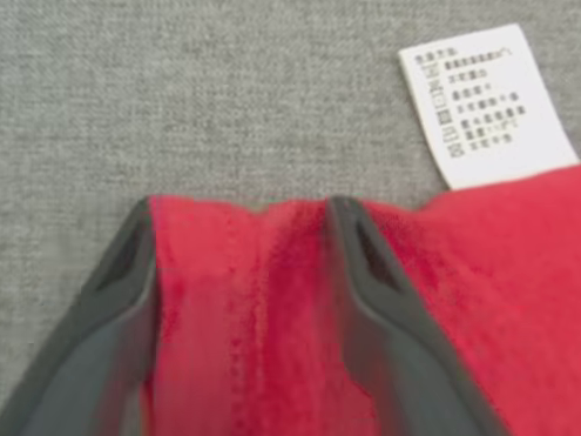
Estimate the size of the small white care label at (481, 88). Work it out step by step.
True span ≈ 2.9 cm
Endpoints: (463, 34), (513, 179)
Span in the image = √((513 − 463)² + (179 − 34)²) = 153 px
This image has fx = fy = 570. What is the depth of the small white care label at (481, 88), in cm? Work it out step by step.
Depth = focal length × true span / span in the image = 570 × 2.9 / 153 = 10.8 cm
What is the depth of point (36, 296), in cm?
9.6
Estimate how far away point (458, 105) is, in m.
0.107
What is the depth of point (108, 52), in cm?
10.8
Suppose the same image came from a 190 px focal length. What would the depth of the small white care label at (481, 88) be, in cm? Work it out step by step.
Depth = focal length × true span / span in the image = 190 × 2.9 / 153 = 3.6 cm
